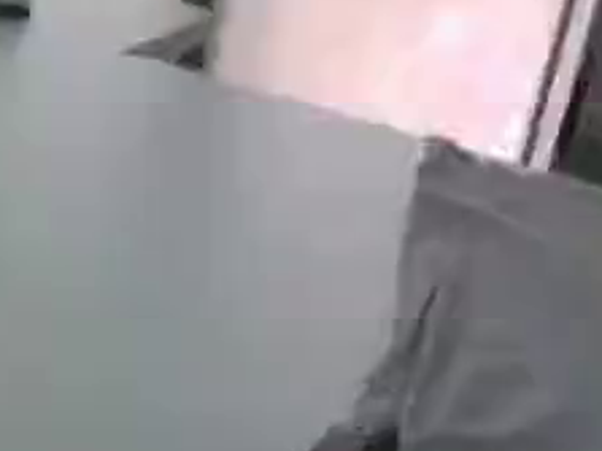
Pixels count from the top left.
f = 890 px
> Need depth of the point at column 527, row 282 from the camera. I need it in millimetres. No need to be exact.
About 444 millimetres
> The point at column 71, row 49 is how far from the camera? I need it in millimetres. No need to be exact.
About 657 millimetres
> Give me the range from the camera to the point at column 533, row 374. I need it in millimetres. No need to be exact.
About 362 millimetres
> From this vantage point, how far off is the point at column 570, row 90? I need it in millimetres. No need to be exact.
About 999 millimetres
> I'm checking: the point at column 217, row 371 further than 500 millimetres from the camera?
No
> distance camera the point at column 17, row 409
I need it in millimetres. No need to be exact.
About 302 millimetres
